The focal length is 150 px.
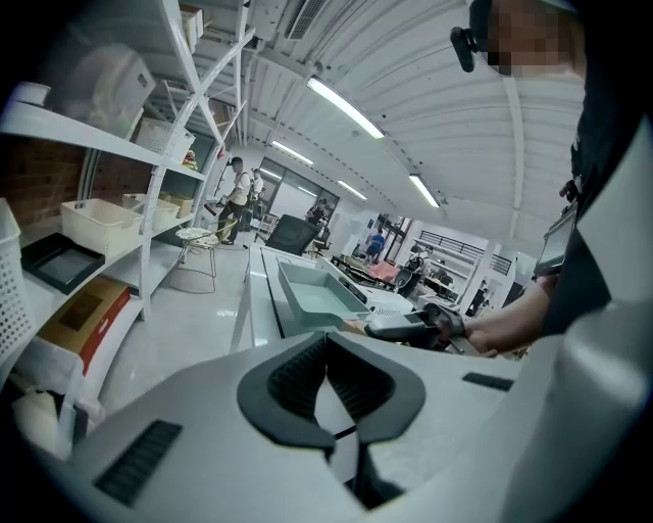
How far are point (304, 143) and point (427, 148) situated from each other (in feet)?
9.10

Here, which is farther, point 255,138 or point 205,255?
point 255,138

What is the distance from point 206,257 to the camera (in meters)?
1.86

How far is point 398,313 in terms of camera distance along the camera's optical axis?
46.7cm

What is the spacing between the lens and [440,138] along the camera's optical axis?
155.9cm

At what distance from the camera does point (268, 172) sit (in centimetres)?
413.6

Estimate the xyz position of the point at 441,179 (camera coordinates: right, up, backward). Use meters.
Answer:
(2.314, 1.604, -2.439)

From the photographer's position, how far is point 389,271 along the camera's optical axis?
3903mm

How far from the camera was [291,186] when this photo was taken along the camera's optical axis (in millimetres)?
4295

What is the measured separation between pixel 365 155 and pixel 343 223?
2.03 m

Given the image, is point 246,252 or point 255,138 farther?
point 255,138

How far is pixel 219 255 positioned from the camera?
2128 mm

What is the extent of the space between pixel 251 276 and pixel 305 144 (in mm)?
4123

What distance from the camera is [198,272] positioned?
148.4 cm

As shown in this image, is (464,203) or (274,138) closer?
(464,203)

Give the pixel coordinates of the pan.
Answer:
(320, 297)

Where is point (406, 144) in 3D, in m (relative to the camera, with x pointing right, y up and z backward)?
(1.375, 1.946, -2.066)

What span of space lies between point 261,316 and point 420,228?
5.12 m
